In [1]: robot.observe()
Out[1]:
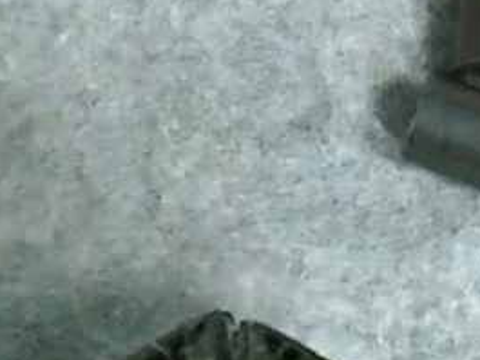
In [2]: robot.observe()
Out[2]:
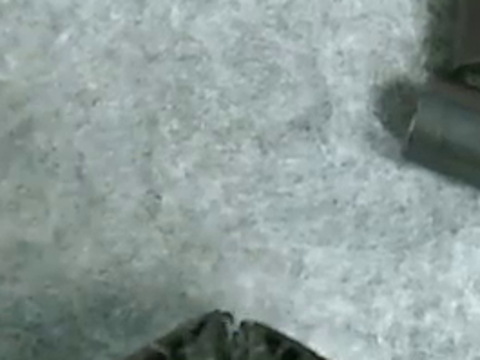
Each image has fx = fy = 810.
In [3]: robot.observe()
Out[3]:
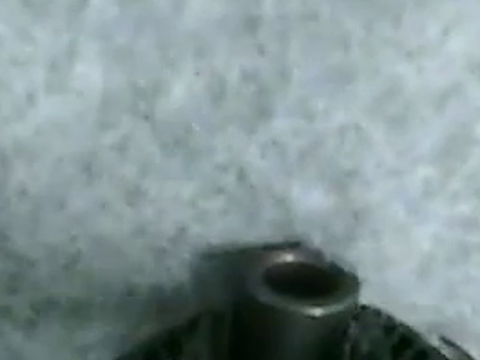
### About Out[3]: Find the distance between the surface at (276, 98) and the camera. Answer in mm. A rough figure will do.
113

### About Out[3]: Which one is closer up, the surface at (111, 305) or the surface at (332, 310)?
surface at (332, 310)

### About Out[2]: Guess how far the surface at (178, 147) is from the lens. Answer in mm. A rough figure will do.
156

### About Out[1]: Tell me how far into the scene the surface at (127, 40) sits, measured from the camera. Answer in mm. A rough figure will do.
167

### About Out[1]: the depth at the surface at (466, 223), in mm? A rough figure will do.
148

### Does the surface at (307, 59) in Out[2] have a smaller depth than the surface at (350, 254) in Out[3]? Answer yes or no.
no

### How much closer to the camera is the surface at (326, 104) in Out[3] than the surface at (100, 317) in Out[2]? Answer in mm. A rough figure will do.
32

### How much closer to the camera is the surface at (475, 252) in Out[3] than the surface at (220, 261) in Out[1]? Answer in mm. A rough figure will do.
26

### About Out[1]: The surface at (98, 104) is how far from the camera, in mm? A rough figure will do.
162

